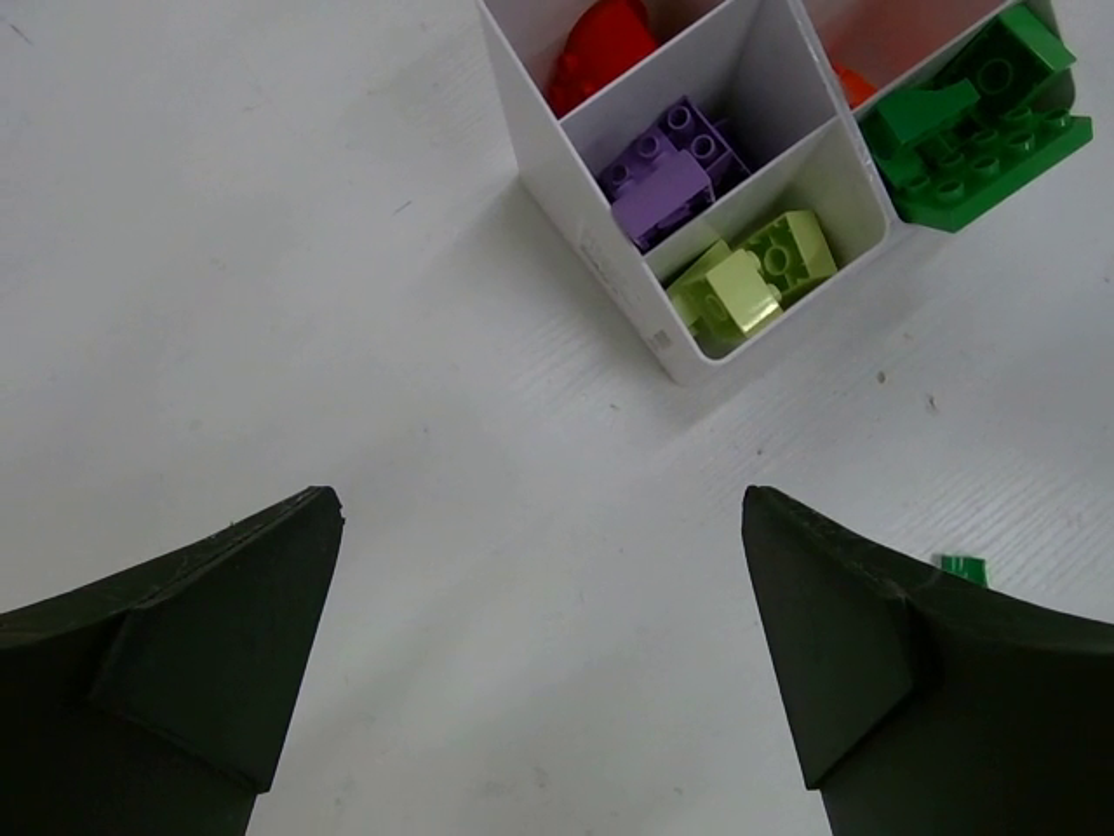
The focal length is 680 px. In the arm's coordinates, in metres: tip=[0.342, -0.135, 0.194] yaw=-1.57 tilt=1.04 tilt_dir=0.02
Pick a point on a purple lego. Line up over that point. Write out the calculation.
Purple lego: at (679, 190)
Going straight down, the gripper lands at: (564, 516)
Error right in the picture ≈ 0.043 m
Error up in the picture ≈ 0.105 m
Picture right, in the arm's axes = (cos(yaw), sin(yaw)) = (cos(-1.57), sin(-1.57)) = (0.001, -1.000)
Picture up, in the arm's axes = (-sin(yaw), cos(yaw)) = (1.000, 0.001)
Move = error right × picture right + error up × picture up = 0.043 × (0.001, -1.000) + 0.105 × (1.000, 0.001) = (0.105, -0.043) m
Goal = tip + move = (0.342, -0.135) + (0.105, -0.043) = (0.447, -0.178) m
Length of the move = √(0.105² + (-0.043)²) = 0.113 m
Already lined up (within 0.02 m)? 0.113 ≥ 0.02, so no
